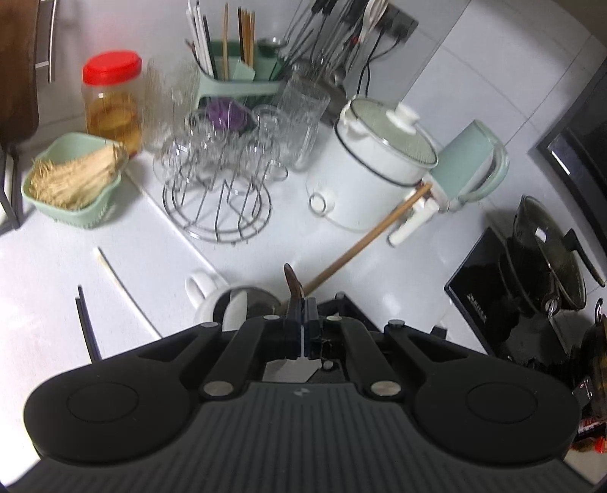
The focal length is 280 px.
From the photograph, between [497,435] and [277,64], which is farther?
[277,64]

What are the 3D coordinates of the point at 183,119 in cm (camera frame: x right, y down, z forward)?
(-17.0, -17.1, 35.8)

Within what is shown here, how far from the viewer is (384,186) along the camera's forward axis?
402mm

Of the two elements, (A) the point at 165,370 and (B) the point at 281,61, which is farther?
(B) the point at 281,61

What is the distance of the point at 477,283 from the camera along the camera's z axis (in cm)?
56.0

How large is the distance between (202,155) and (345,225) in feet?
0.845

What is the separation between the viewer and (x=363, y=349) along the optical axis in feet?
0.267

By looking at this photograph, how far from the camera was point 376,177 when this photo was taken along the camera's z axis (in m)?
0.390

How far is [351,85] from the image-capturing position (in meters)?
0.708

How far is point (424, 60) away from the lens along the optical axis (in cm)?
78.6

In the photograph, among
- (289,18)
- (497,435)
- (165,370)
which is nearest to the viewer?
(497,435)

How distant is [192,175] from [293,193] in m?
0.189

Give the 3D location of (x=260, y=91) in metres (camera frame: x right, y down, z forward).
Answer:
(-0.068, -0.242, 0.422)

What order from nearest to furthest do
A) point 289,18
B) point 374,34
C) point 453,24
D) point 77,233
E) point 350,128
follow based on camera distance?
point 77,233, point 350,128, point 289,18, point 374,34, point 453,24

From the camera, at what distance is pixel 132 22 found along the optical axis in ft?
0.888

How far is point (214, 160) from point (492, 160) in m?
0.614

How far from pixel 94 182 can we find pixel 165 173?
0.470 feet

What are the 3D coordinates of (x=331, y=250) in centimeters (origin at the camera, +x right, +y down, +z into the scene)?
(4.6, 1.8, 44.8)

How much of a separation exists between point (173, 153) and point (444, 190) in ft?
2.073

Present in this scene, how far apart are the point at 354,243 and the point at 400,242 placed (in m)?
0.088

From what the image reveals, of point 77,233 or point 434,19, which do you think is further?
point 434,19

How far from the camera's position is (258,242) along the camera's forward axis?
1.315ft

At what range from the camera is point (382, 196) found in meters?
0.419
